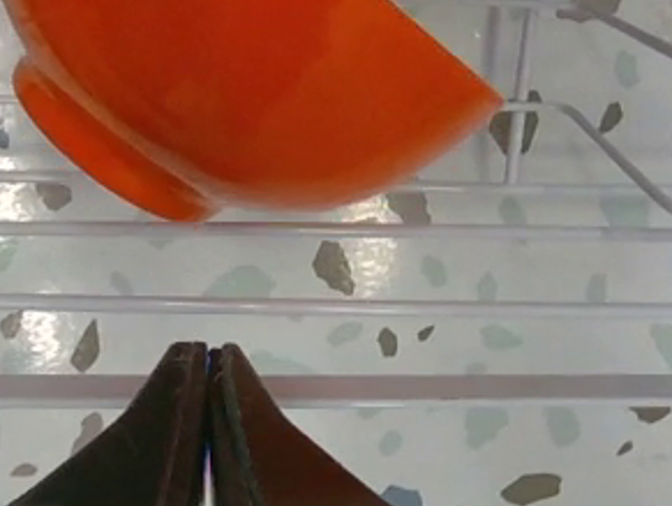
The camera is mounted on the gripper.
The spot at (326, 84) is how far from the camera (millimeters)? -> Approx. 138 mm.
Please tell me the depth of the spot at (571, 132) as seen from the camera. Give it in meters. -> Approx. 0.284 m.
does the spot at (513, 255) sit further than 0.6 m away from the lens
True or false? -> False.
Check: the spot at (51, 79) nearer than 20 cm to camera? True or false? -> True.
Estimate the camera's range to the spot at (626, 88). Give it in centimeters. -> Approx. 28.3 cm.
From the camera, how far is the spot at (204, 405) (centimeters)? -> Approx. 11.8 cm.
